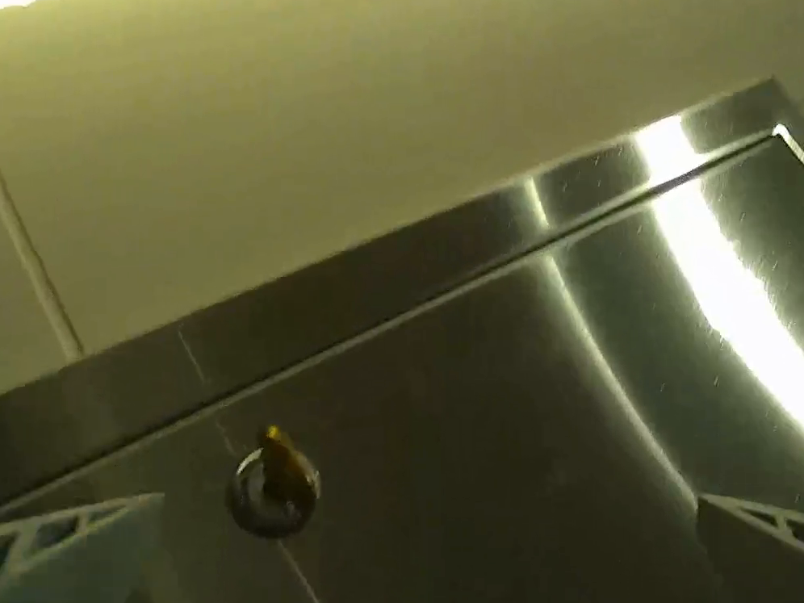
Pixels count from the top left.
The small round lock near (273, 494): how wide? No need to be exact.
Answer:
roughly 2 cm
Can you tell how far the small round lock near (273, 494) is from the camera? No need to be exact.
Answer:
roughly 19 cm
